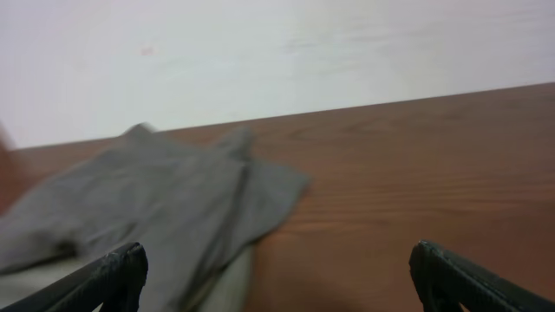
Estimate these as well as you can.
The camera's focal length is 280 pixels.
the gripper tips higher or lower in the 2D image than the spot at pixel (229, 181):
Lower
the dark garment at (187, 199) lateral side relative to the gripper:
Left
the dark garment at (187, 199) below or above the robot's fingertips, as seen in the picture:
Above
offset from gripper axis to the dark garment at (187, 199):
Left 3.4 inches, down 3.2 inches
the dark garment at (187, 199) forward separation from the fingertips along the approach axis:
5.9 inches
